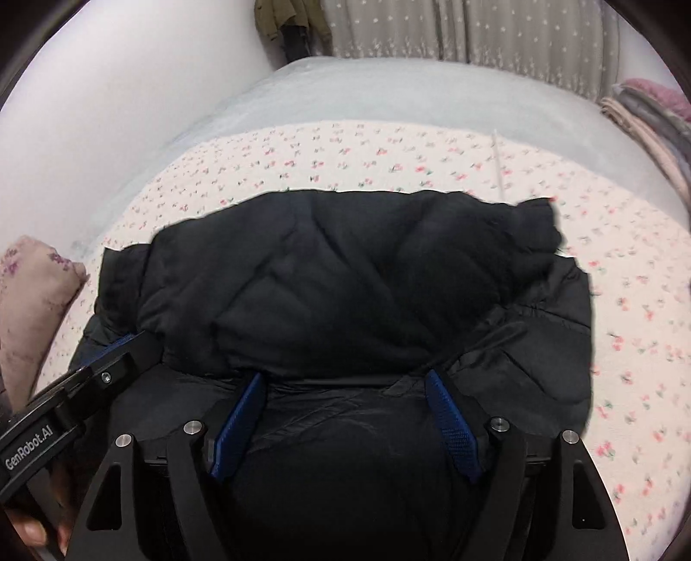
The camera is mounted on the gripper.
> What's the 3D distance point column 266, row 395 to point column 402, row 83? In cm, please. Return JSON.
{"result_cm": 61.0}
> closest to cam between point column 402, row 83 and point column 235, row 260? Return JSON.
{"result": "point column 235, row 260"}
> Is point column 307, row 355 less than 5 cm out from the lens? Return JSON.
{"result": false}
